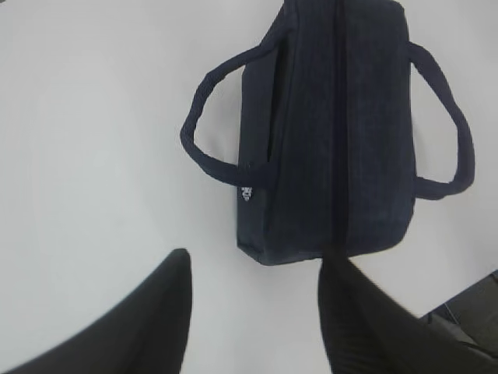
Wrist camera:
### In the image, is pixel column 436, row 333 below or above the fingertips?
below

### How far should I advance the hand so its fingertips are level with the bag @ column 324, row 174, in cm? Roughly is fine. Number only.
16

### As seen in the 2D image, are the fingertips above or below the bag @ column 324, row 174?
below

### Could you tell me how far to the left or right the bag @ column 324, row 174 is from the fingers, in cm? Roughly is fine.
5 right

